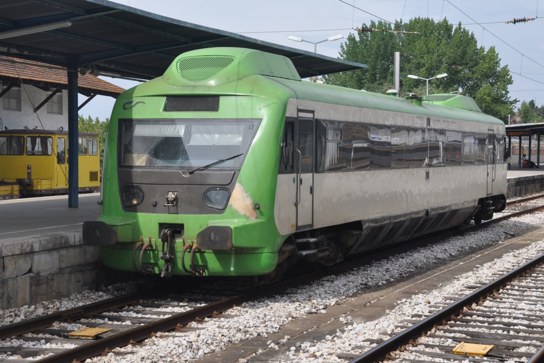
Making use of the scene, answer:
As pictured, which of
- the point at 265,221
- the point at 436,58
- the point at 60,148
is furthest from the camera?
the point at 436,58

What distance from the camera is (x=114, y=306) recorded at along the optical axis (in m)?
8.59

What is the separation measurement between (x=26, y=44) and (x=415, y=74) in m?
68.5

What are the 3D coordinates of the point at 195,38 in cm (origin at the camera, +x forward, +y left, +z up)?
(1309, 144, 268)

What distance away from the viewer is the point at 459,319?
8.20 m

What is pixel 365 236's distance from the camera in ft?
38.5

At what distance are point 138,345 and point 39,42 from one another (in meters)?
7.59

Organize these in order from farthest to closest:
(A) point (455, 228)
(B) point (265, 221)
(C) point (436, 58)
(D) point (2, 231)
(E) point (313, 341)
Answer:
(C) point (436, 58), (A) point (455, 228), (D) point (2, 231), (B) point (265, 221), (E) point (313, 341)

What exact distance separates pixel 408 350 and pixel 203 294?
3572 millimetres

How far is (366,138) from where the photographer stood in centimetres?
1148

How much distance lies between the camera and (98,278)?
395 inches

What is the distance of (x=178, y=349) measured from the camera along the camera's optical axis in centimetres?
676

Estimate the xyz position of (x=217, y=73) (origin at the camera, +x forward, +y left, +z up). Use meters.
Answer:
(9.30, 0.73, 1.44)

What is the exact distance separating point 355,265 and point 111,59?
20.9 feet

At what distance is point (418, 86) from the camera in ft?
249

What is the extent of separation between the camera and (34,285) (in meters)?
8.92

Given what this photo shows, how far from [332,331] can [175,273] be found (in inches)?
88.2

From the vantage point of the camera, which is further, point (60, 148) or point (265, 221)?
point (60, 148)

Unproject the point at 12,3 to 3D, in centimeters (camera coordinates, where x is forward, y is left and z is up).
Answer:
(997, 372, 255)

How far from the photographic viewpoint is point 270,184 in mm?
8727

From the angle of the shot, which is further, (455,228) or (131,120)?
(455,228)

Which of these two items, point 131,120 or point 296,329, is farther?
point 131,120

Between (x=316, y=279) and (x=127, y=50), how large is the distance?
5782mm
